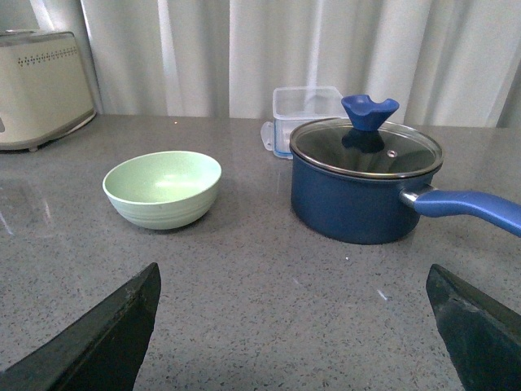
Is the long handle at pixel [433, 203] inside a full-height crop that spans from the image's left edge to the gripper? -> No
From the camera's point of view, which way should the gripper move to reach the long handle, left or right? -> Right
